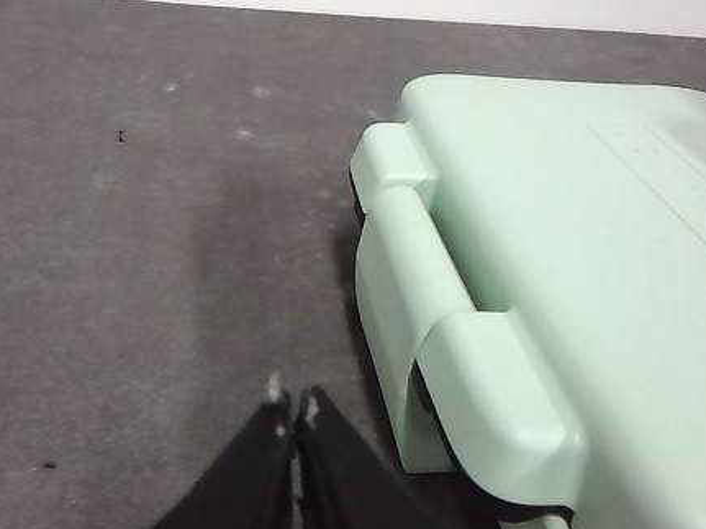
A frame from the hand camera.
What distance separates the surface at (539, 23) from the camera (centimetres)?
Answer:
74.7 cm
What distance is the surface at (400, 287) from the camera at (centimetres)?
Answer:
24.3 cm
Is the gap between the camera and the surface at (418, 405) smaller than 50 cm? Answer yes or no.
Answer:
yes
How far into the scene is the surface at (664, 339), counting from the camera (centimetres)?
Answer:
20.1 cm
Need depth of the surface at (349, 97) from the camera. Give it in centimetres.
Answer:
53.4 cm
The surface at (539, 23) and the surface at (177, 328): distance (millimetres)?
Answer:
575 mm
